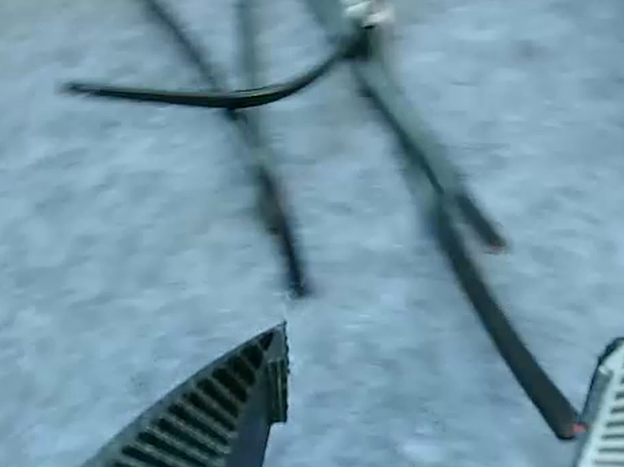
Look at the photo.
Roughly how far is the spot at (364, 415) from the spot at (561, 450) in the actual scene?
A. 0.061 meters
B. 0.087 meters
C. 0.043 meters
C. 0.043 meters
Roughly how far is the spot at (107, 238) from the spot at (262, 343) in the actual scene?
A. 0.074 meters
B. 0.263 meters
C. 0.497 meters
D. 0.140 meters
A. 0.074 meters
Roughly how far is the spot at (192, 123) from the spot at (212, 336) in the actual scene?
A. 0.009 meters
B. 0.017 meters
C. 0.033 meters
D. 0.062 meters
D. 0.062 meters
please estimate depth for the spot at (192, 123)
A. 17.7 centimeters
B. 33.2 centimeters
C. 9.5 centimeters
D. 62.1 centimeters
A. 17.7 centimeters
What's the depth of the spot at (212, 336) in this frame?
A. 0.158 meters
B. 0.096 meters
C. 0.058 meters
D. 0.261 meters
A. 0.158 meters
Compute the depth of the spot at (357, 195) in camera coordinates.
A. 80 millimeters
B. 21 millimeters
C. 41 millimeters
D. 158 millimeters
D. 158 millimeters
